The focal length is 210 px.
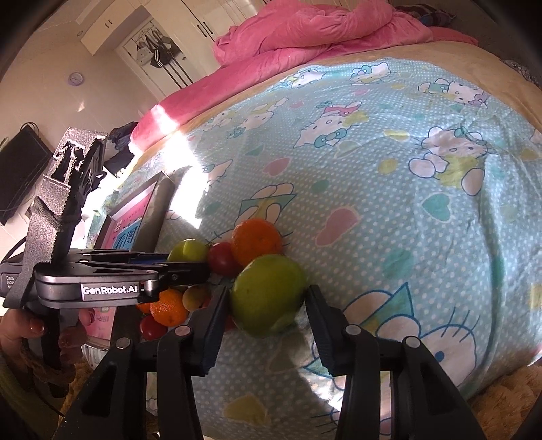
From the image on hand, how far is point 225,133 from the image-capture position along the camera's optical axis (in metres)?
0.38

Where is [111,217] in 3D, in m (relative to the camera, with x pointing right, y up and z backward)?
(-0.384, 0.049, -0.402)

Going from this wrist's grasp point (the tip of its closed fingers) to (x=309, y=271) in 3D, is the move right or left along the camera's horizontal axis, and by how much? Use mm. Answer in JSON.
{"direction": "right", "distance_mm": 27}

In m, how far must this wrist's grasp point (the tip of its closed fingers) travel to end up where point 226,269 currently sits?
0.06

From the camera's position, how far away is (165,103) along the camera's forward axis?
0.73 m

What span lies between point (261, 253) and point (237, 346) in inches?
2.85

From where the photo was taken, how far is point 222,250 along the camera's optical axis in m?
0.18

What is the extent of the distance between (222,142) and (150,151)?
1.773 ft

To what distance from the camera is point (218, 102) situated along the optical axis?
624 millimetres

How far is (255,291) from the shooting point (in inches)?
3.78

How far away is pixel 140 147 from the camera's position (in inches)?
30.36

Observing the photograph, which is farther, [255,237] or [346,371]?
[255,237]

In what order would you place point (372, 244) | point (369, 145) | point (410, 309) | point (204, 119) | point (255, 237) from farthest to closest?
1. point (204, 119)
2. point (369, 145)
3. point (255, 237)
4. point (372, 244)
5. point (410, 309)

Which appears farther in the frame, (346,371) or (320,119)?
(320,119)

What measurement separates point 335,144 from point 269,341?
8.05 inches

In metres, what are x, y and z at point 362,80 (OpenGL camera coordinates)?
(0.178, 0.298, -0.281)

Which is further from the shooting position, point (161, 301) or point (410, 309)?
point (161, 301)

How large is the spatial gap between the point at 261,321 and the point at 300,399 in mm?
62

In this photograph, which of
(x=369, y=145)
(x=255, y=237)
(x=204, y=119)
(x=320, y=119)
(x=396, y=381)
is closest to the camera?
(x=396, y=381)

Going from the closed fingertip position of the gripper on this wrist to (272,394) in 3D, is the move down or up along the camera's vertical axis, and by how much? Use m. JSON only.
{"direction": "down", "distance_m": 0.064}

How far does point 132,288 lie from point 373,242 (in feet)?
0.49

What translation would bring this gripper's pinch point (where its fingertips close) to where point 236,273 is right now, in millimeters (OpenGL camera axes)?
(-28, 6, -46)

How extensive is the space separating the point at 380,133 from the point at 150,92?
12.189 feet

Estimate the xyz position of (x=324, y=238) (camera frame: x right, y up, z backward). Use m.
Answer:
(0.041, -0.001, -0.151)

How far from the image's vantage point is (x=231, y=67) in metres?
0.60

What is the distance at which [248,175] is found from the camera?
0.827ft

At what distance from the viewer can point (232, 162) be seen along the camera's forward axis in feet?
0.95
